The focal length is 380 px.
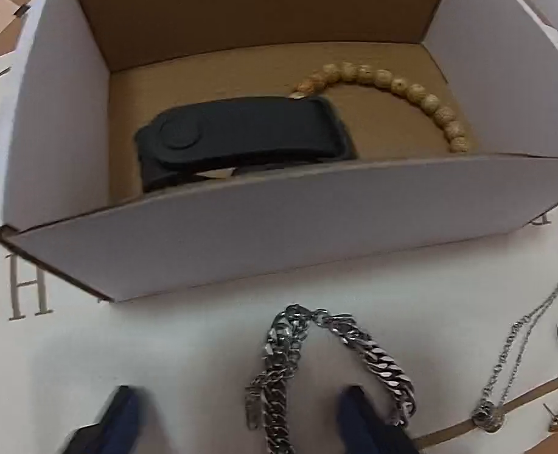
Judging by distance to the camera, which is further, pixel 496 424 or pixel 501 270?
pixel 501 270

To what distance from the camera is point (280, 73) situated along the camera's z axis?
0.545 feet

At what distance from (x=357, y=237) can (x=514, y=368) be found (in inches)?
3.64

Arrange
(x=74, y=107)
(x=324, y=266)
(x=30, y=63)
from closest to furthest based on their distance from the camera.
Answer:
1. (x=30, y=63)
2. (x=74, y=107)
3. (x=324, y=266)

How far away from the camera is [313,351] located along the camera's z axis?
122 millimetres

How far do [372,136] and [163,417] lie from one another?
0.14 metres

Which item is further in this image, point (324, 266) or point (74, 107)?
point (324, 266)

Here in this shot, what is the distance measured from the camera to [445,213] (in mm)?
104

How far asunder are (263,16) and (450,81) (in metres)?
0.10

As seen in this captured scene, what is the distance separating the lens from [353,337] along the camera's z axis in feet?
0.41

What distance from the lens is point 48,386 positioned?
10.9 cm

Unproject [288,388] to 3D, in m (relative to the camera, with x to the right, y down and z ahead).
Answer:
(0.004, 0.053, 0.117)

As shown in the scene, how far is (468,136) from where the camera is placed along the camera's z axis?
16.1 cm

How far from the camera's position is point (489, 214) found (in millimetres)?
114

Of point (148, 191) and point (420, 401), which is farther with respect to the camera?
point (420, 401)

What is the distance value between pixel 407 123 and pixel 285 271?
91mm

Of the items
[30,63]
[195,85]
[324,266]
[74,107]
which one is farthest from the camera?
[195,85]

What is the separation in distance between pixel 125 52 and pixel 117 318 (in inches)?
4.80

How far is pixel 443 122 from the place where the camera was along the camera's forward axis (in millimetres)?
159

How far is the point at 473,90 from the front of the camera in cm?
15.6

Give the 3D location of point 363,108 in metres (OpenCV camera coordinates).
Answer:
(0.039, -0.055, 0.162)

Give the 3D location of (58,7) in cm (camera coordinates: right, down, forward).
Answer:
(-7.2, -8.1, 9.7)

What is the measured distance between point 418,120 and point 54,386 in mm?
189
